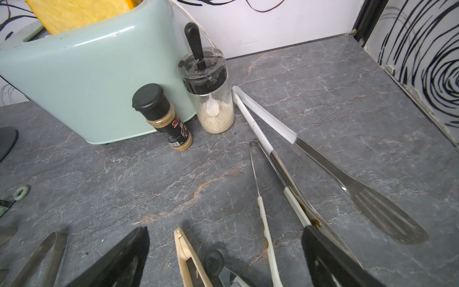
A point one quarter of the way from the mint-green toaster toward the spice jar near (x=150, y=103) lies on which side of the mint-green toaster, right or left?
Right
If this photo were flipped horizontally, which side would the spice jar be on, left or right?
Right
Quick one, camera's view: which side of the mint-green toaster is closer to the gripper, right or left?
Right
